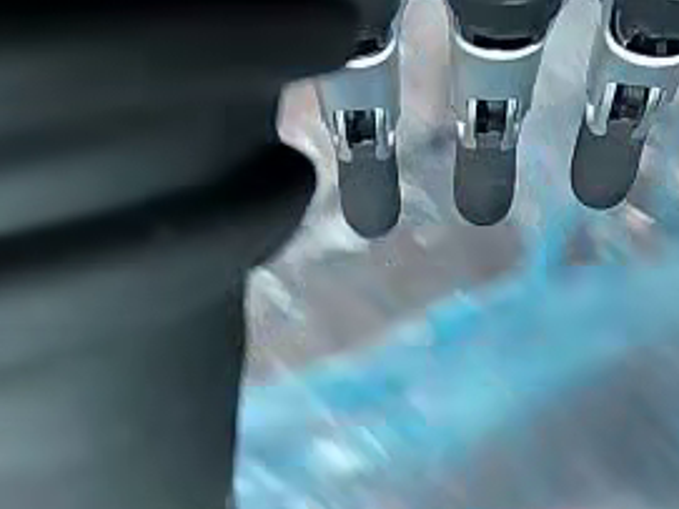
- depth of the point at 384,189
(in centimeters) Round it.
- 17 cm
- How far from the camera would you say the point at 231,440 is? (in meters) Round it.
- 0.07 m
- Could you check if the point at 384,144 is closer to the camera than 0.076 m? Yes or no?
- no
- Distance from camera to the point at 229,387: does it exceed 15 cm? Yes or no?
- no
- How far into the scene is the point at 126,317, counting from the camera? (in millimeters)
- 58 mm
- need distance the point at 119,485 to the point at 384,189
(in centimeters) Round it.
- 11 cm
